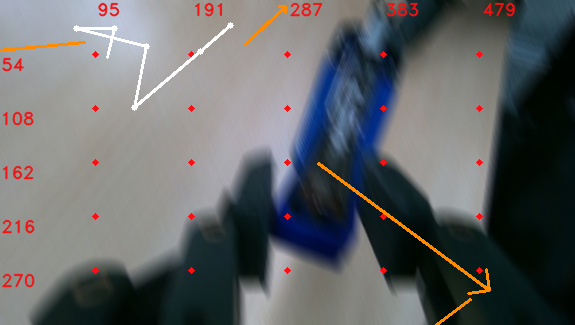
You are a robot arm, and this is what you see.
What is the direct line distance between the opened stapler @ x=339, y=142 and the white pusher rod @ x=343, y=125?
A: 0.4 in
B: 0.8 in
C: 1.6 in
B
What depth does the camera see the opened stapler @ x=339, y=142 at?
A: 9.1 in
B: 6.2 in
B
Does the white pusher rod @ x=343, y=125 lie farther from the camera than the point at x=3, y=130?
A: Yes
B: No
B
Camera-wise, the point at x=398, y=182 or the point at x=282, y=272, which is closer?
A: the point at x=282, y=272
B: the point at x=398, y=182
B
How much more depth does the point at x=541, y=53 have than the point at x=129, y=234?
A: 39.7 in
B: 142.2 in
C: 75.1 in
A
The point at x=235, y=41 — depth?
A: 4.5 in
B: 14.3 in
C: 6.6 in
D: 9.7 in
D
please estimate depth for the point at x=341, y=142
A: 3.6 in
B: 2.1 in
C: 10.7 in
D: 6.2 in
D
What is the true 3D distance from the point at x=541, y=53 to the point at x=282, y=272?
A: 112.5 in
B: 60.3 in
B
